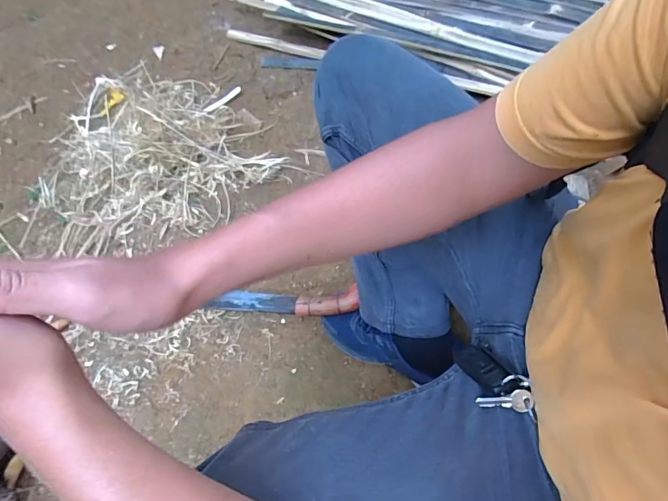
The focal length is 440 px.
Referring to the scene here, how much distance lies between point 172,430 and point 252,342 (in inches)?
7.44

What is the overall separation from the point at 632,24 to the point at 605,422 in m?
0.23

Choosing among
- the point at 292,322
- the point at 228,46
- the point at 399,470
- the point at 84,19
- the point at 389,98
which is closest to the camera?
the point at 399,470

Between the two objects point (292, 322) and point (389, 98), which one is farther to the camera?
point (292, 322)

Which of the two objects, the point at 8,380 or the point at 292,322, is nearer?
the point at 8,380

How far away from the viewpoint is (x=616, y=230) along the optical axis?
0.26 m

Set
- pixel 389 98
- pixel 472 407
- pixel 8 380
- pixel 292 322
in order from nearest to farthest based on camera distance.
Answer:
pixel 8 380 → pixel 472 407 → pixel 389 98 → pixel 292 322

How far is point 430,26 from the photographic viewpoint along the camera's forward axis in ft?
3.29

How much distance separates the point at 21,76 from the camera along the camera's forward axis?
1.26 meters

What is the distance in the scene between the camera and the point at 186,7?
1.36 meters

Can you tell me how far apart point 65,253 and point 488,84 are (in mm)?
954

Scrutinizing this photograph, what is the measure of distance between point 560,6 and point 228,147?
0.81 meters

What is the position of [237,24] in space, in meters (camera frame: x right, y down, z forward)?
(-0.263, -0.626, 1.245)

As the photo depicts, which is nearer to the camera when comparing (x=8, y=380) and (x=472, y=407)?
(x=8, y=380)

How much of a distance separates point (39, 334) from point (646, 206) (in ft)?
1.07

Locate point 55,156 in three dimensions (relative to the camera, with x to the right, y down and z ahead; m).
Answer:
(-0.664, -0.225, 1.109)

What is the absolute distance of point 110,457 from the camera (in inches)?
9.24

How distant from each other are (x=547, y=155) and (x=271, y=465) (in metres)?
0.30

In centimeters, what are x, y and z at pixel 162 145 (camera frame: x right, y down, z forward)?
(-35.2, -21.9, 94.5)

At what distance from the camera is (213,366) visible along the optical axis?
0.80 metres

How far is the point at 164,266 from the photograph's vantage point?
0.900 ft

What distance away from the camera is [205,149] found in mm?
979

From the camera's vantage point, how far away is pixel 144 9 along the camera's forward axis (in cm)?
134.2
